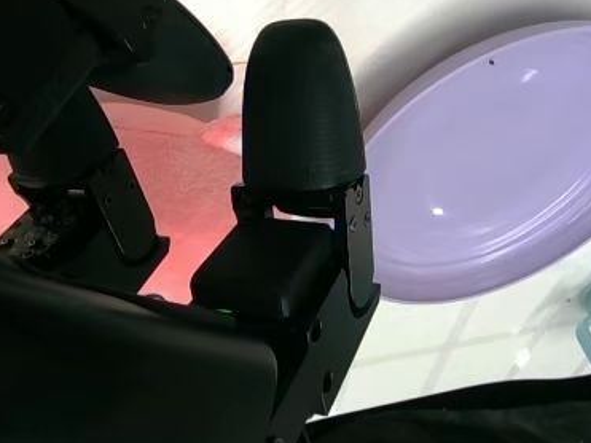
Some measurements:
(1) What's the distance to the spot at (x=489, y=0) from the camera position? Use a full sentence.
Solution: The spot at (x=489, y=0) has a depth from the camera of 0.266 m.
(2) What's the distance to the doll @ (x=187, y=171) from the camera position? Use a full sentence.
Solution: The doll @ (x=187, y=171) has a depth from the camera of 0.294 m.
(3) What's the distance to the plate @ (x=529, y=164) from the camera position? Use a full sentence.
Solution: The plate @ (x=529, y=164) has a depth from the camera of 0.350 m.
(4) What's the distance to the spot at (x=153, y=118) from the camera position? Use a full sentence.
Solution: The spot at (x=153, y=118) has a depth from the camera of 0.267 m.
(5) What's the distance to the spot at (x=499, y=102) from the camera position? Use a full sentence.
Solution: The spot at (x=499, y=102) has a depth from the camera of 0.308 m.
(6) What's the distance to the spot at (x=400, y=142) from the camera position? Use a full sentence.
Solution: The spot at (x=400, y=142) has a depth from the camera of 0.305 m.
